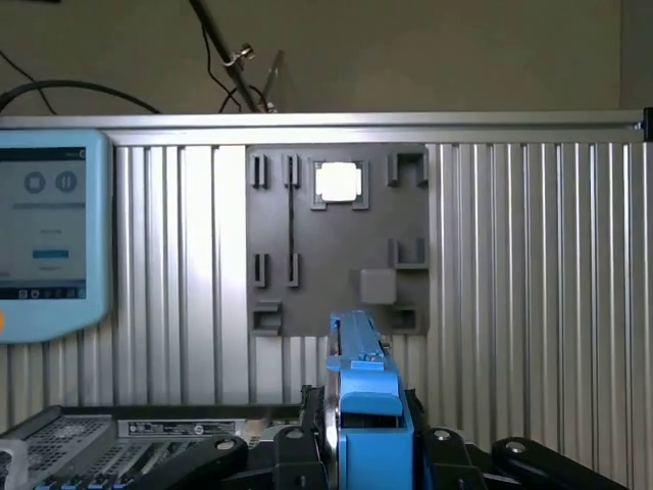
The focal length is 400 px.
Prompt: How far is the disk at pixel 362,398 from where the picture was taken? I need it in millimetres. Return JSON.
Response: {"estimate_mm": 101}

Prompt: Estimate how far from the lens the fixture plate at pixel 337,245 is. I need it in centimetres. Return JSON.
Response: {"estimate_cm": 45.6}

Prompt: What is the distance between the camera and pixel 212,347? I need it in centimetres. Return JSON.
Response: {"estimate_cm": 46.1}

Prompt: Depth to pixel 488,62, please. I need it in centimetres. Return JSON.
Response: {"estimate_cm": 132.8}

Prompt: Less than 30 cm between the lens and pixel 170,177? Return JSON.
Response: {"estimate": false}

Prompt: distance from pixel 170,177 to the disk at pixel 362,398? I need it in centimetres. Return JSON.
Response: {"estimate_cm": 42.5}

